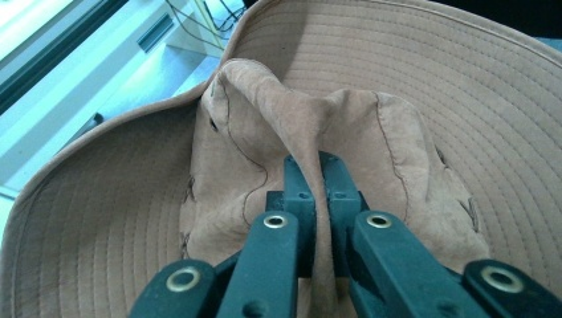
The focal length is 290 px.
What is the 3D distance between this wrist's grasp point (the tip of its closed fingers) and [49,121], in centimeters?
142.0

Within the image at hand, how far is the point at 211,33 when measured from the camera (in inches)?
61.94

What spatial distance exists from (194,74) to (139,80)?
408 millimetres

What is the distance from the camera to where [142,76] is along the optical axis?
6.045 ft

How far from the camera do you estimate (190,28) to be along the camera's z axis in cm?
155.6

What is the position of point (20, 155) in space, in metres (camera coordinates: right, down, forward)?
(-1.030, -0.014, 1.127)

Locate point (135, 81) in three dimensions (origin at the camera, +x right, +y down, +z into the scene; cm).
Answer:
(-93.1, -49.8, 183.3)

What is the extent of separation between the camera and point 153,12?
4.179 feet

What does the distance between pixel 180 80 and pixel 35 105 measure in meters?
0.75

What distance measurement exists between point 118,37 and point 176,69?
1.853 feet

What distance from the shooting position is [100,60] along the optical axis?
1.20 metres

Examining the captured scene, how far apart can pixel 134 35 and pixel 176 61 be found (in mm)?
566

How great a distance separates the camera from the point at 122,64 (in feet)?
4.20

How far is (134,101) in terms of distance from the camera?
1.73 metres

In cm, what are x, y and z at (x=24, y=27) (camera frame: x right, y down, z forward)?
(-87.7, -45.2, 97.8)

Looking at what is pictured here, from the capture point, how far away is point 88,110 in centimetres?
125.9

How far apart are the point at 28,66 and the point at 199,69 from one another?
3.286 feet

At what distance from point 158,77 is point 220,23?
51.1 cm

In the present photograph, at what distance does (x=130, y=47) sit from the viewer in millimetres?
1269

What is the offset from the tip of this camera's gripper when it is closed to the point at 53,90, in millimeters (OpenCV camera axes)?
(-905, -277, 1008)
